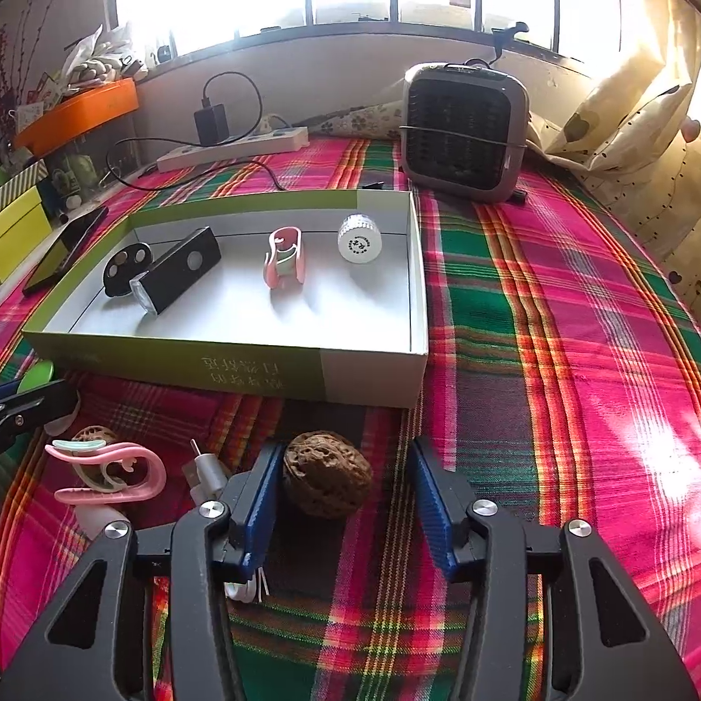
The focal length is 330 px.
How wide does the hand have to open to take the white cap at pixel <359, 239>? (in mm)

Something like 26mm.

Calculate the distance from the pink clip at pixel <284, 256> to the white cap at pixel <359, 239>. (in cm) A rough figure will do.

Best guess: 5cm.

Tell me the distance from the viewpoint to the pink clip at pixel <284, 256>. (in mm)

It's 193mm away.

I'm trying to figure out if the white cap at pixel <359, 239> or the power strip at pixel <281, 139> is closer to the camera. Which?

It looks like the white cap is nearer.

